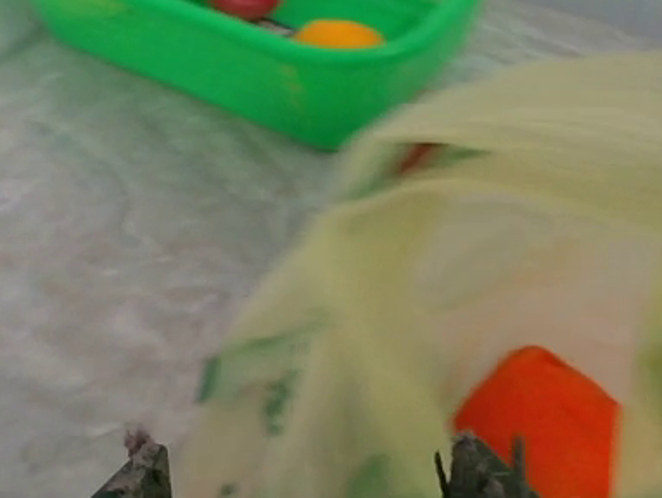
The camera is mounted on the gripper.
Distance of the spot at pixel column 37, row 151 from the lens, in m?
0.46 meters

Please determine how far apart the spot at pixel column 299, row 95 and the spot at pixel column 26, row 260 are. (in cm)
19 centimeters

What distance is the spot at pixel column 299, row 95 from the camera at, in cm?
41 centimeters

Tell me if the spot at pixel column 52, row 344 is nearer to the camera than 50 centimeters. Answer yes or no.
Yes

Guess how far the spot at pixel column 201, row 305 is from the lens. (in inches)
15 inches

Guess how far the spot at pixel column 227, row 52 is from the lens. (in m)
0.41 meters

